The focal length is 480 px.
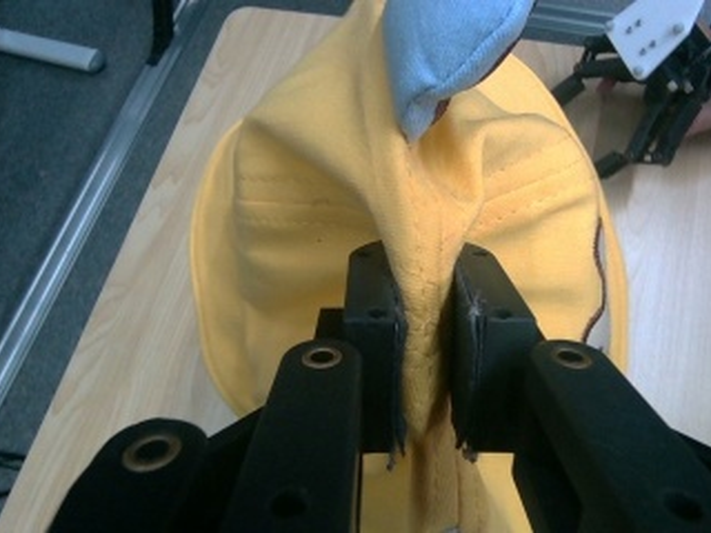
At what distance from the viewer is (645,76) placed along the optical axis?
334 millimetres

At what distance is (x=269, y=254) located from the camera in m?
0.145

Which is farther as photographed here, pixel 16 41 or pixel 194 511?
pixel 16 41

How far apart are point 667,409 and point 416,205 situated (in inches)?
14.88

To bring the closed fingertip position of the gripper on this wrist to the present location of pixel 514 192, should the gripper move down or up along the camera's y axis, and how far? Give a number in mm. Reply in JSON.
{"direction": "up", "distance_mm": 27}

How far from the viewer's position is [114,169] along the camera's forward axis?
1.262m

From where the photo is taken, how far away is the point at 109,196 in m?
1.237

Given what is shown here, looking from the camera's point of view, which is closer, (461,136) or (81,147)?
(461,136)

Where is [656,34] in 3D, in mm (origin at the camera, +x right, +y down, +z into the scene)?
(213, -164, 330)

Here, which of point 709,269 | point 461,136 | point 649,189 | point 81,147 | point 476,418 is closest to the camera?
point 476,418

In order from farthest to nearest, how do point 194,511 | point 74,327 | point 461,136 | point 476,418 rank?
point 74,327, point 461,136, point 476,418, point 194,511

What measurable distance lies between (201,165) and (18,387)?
0.928 m

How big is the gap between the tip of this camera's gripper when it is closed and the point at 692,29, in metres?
0.358

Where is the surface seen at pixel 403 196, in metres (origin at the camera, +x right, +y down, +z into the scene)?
(0.009, -0.013, 0.092)

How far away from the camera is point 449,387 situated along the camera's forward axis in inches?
3.62

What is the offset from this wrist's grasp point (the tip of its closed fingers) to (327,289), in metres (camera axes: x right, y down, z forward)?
(-0.022, -0.001, 0.029)

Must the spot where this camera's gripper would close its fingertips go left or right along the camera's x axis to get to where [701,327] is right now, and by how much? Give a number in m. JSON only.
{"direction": "right", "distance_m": 0.267}

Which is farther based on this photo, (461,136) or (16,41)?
(16,41)

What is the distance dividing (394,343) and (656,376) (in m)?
0.382

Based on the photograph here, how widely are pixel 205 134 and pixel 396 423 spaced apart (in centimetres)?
49.8

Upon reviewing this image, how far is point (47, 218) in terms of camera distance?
1244 mm

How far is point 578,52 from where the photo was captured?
484mm

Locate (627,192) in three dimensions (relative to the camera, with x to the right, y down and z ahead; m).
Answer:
(0.247, -0.067, 0.426)

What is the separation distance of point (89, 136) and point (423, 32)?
1.452 meters

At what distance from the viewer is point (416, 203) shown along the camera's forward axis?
92mm

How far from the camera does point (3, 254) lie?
4.033 feet

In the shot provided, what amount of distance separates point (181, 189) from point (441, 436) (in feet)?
1.536
